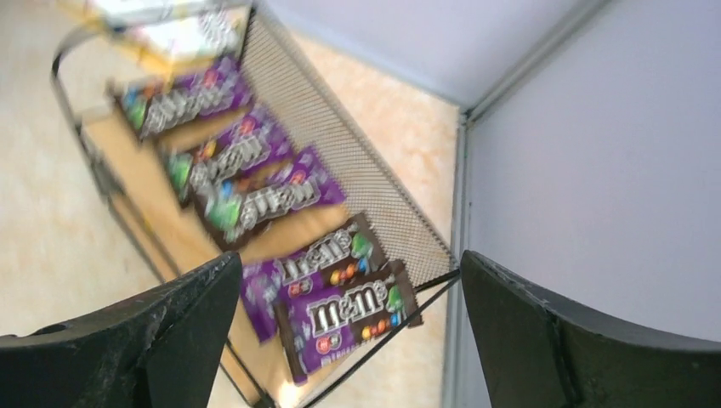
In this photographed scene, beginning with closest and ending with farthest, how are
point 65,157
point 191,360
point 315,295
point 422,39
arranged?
point 191,360, point 315,295, point 65,157, point 422,39

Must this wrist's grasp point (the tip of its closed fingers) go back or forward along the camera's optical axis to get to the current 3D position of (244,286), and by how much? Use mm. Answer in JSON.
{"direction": "forward", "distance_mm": 133}

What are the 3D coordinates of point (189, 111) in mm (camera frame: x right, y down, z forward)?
(-149, -82, 316)

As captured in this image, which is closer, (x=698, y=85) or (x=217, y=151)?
(x=217, y=151)

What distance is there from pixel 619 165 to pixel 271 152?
40.5 centimetres

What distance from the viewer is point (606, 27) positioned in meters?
0.529

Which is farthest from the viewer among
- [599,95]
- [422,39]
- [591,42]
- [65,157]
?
[422,39]

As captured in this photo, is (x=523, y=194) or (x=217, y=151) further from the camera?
(x=523, y=194)

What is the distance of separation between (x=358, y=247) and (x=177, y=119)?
0.625 ft

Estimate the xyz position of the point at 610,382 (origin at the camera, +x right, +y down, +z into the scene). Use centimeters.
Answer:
(4.3, 3.0, 6.2)

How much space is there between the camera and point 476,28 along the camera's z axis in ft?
2.119

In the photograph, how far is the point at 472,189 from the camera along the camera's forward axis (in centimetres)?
68.9

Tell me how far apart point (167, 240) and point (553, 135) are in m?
0.541

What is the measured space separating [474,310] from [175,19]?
611 mm

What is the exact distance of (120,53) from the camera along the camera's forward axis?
0.515 m

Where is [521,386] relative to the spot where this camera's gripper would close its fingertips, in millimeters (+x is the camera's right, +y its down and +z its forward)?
(46, 26, -54)

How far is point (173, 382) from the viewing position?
92 millimetres

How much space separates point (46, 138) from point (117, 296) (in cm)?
21.4

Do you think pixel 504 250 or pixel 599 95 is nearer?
pixel 599 95

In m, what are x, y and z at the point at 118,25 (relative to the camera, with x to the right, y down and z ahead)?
(-0.333, -0.248, 0.498)

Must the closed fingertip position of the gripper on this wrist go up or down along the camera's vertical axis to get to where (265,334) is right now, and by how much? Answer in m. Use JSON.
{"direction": "down", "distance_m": 0.075}

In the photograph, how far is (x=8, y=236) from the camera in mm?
385

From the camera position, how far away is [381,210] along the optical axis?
1.058 ft

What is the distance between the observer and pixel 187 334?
99mm

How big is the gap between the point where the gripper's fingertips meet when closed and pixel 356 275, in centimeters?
17.2

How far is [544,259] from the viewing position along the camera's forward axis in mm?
497

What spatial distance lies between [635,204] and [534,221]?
5.81 inches
